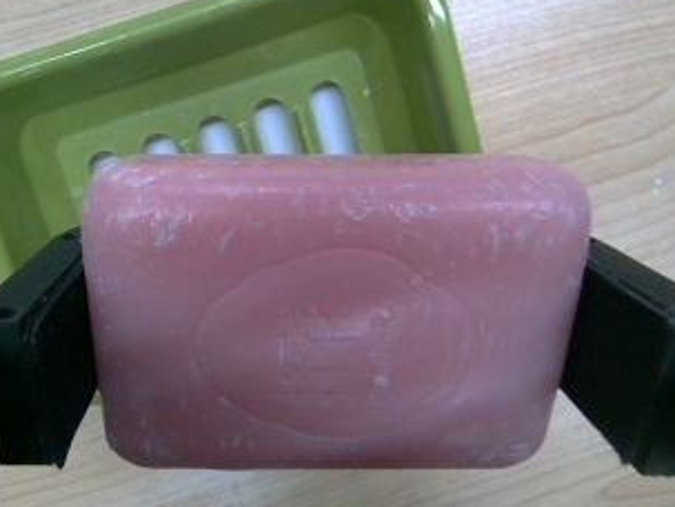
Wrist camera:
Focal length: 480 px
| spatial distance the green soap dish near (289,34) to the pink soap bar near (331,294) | 0.09 m |
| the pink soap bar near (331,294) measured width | 0.05 m |
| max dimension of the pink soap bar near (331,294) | 0.08 m |
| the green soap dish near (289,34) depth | 0.13 m |
